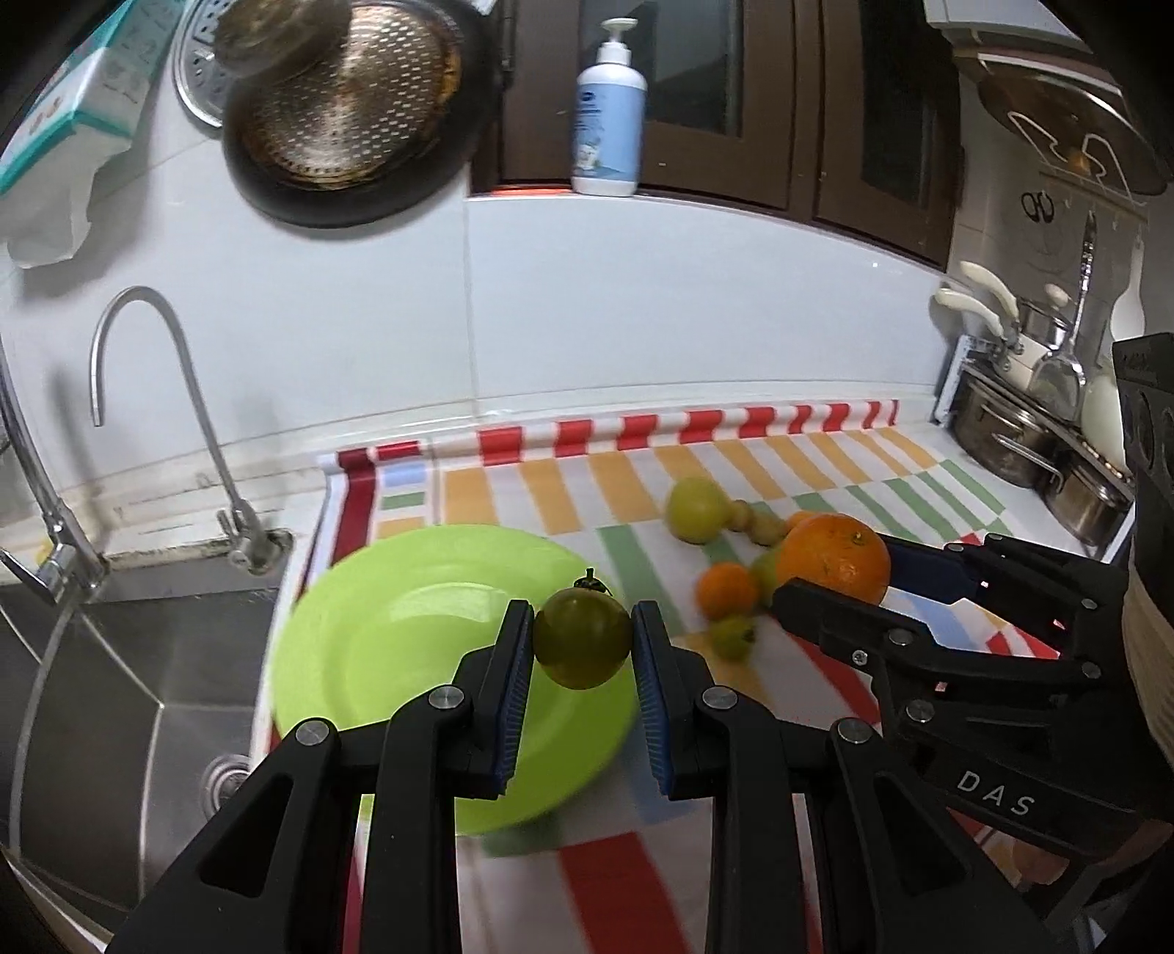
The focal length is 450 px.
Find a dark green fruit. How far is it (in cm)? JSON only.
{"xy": [582, 637], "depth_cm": 11.0}
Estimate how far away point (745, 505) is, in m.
0.353
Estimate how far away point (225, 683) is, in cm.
23.3
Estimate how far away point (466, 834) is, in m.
0.154
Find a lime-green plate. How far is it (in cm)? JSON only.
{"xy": [412, 632], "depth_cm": 26.1}
